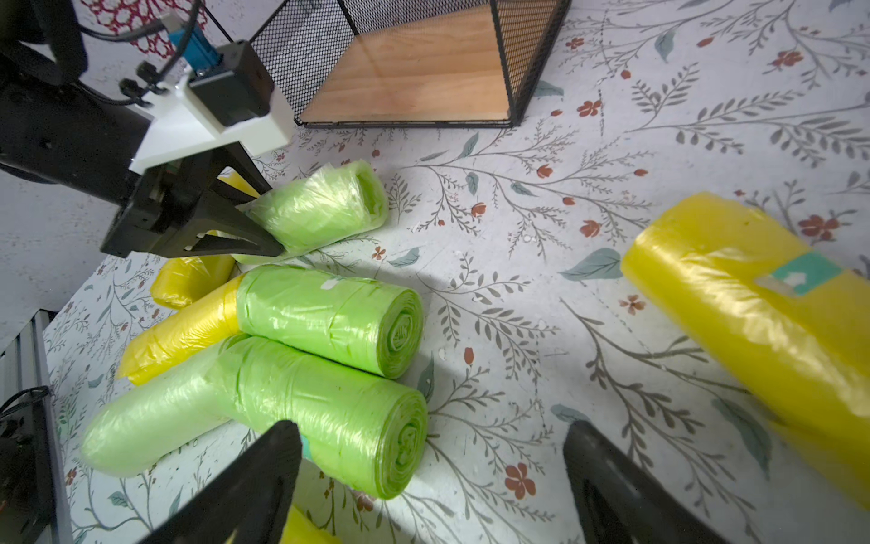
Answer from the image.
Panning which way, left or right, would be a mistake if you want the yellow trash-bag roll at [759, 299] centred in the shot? left
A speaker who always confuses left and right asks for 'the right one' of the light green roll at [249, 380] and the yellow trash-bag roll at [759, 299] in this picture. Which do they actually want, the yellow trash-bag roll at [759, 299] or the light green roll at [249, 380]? the light green roll
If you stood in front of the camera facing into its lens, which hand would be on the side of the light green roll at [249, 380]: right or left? right
